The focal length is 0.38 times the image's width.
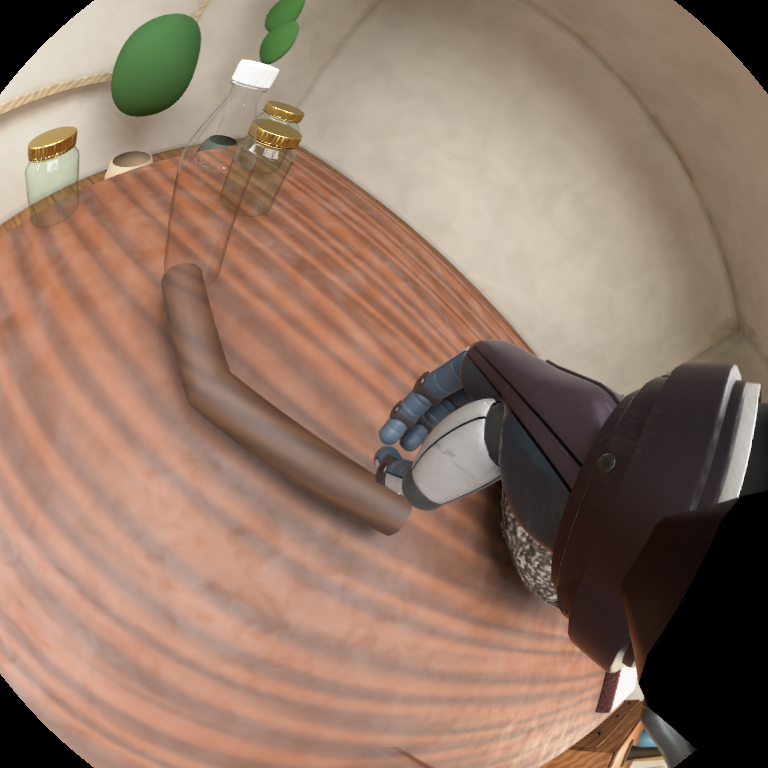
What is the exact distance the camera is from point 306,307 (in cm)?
32.5

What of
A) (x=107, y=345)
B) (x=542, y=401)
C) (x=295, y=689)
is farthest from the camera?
(x=107, y=345)

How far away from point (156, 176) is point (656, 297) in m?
3.732

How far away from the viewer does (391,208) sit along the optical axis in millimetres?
2560

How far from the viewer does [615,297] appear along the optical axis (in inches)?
88.98

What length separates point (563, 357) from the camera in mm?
2982

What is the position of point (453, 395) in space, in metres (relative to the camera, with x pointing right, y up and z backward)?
(0.037, -0.006, -0.151)

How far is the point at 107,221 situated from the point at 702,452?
0.460 m

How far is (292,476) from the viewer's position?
204 mm

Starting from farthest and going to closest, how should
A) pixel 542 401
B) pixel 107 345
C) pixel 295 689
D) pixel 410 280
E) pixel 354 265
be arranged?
pixel 410 280, pixel 354 265, pixel 107 345, pixel 295 689, pixel 542 401

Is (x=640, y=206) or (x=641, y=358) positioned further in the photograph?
(x=641, y=358)

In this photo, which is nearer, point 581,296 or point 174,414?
point 174,414

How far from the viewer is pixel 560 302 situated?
2.582 meters

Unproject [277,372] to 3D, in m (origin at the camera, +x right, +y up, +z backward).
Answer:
(-0.103, 0.011, -0.267)

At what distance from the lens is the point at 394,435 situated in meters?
0.153

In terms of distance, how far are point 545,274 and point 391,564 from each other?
302.5 cm

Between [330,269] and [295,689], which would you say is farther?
[330,269]

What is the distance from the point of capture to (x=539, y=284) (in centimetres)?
255.6

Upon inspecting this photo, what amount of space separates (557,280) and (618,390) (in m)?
1.789

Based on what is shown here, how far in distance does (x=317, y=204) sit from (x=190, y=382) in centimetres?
41.9

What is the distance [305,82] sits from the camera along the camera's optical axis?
164.2cm

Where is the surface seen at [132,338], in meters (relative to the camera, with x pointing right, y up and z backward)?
(-0.224, 0.041, -0.188)

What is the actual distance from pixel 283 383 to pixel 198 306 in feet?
0.355
